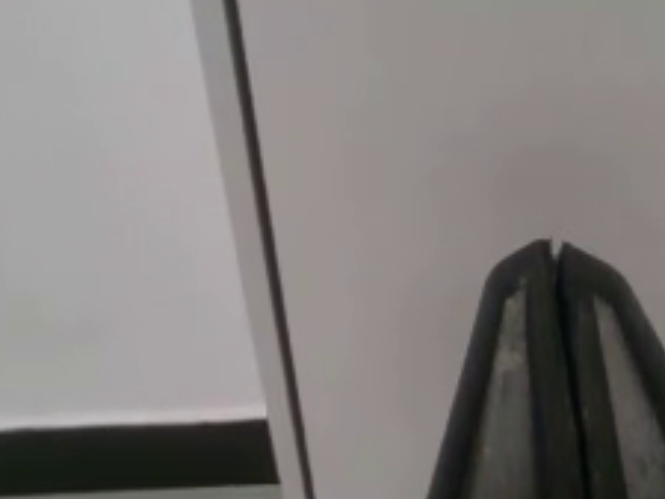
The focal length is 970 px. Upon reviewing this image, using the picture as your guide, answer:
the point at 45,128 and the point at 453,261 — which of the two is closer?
the point at 453,261

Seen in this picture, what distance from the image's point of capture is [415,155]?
0.333m

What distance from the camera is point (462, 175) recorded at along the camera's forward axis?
1.108 feet

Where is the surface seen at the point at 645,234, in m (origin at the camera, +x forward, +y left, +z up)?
(0.351, -0.117, 0.006)

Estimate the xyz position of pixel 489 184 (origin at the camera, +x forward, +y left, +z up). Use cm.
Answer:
(33.9, -5.6, 2.3)

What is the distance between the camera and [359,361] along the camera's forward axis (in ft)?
1.272

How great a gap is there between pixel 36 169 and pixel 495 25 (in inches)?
19.15

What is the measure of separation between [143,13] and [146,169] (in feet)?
0.382

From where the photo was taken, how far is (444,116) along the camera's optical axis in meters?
0.324

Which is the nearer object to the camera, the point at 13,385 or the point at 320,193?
the point at 320,193

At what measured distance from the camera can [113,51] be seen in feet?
2.172

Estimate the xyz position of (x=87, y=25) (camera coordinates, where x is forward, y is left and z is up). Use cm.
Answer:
(65.2, 15.1, 14.1)

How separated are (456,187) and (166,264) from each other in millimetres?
457

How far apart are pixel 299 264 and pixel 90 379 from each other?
0.525 m

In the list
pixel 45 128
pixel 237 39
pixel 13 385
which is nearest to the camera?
pixel 237 39

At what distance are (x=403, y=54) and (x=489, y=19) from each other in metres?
0.029

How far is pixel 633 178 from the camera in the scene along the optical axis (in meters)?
0.338

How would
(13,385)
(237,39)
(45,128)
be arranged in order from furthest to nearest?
1. (13,385)
2. (45,128)
3. (237,39)

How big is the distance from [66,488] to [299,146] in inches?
26.04

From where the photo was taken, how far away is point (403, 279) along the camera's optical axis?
364 millimetres

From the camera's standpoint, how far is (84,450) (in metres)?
0.872

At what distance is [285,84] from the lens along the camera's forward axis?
317 millimetres

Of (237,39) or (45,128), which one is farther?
(45,128)
